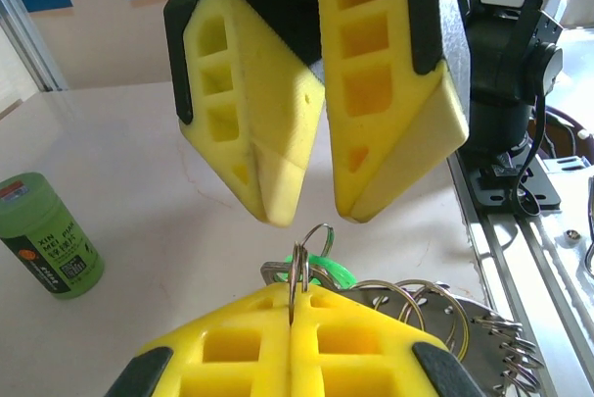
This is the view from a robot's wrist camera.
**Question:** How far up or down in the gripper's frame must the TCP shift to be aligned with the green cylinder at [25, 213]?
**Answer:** Down: 0.086 m

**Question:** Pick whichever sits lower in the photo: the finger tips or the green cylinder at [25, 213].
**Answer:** The finger tips

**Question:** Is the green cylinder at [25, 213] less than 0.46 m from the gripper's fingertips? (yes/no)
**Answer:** Yes

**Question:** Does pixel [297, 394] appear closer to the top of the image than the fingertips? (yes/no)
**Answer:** No

